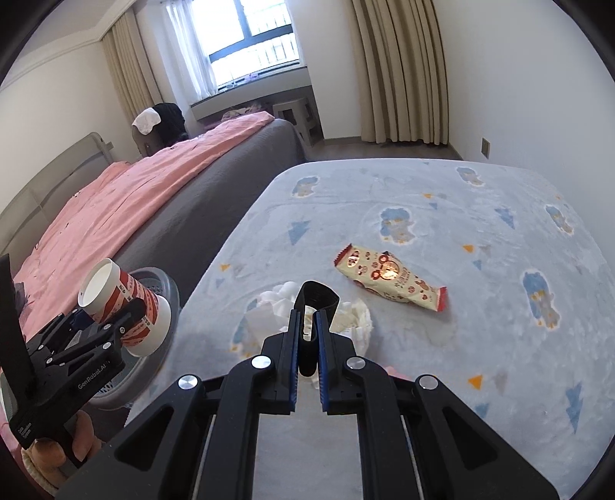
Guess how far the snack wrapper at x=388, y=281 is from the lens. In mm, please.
225 millimetres.
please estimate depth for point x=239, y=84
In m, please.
1.820 metres.
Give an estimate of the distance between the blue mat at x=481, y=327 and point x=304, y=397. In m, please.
0.184 metres.
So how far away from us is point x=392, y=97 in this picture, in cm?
135.7 centimetres.
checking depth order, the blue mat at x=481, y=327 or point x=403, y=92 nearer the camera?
The blue mat at x=481, y=327.
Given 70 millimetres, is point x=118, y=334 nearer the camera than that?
No.
